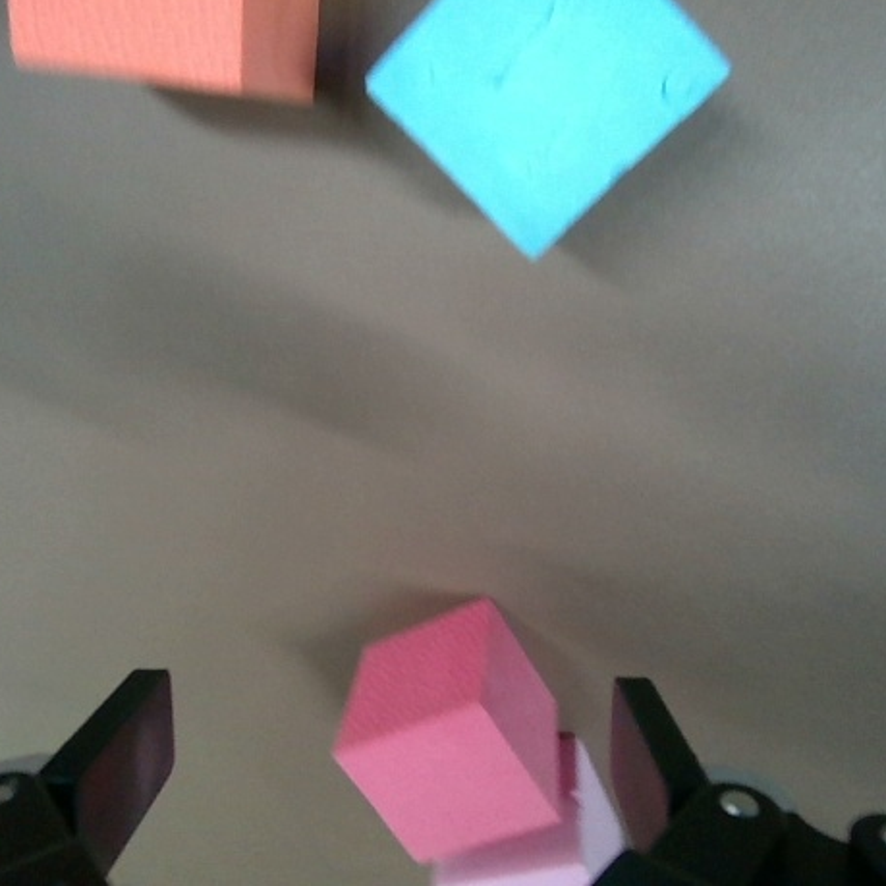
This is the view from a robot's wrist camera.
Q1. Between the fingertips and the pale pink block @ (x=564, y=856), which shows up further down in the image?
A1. The pale pink block @ (x=564, y=856)

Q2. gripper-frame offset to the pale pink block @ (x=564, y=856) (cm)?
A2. Right by 5.5 centimetres, down by 10.1 centimetres, forward by 9.6 centimetres

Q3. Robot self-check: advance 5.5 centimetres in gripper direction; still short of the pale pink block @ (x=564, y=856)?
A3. Yes

